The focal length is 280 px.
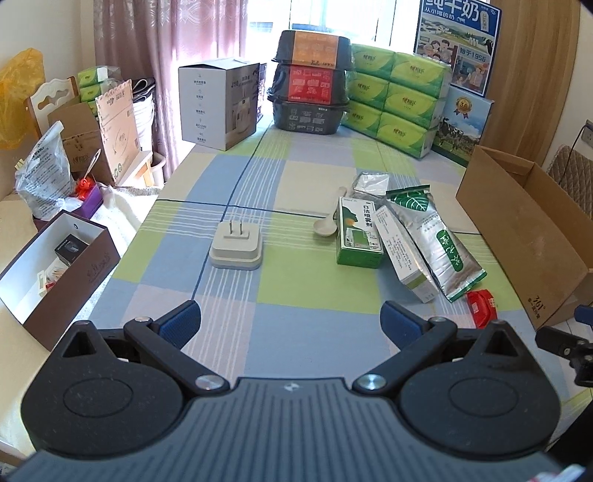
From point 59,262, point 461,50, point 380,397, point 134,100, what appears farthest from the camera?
point 134,100

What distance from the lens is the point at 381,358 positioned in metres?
0.254

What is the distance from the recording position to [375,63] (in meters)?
0.568

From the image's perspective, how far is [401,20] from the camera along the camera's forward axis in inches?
47.30

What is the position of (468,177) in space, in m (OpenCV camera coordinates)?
(0.351, -0.115, 0.459)

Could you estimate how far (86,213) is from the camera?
2.433ft

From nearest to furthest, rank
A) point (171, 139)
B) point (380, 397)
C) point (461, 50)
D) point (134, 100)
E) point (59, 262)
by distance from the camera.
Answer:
point (380, 397) → point (461, 50) → point (59, 262) → point (134, 100) → point (171, 139)

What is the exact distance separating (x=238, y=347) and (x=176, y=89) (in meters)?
1.556

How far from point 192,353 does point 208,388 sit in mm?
215

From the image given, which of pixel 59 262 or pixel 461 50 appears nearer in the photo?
pixel 461 50

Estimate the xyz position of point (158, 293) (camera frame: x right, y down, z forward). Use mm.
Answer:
(-154, 67, 290)

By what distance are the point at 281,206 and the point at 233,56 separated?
1267mm

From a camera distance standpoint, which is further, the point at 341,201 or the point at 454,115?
the point at 454,115

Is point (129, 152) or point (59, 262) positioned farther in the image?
point (129, 152)

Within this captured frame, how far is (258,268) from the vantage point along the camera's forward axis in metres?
0.337

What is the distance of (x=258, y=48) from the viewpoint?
132.8 centimetres

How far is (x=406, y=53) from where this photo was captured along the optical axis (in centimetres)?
50.4

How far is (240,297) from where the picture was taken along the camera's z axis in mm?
300

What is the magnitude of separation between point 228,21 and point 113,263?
1315 millimetres

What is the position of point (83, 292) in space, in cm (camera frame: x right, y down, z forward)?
(-49.8, 13.6, 51.6)

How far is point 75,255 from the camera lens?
591 millimetres

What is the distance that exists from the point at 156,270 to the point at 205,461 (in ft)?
1.043

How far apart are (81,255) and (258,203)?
0.447m
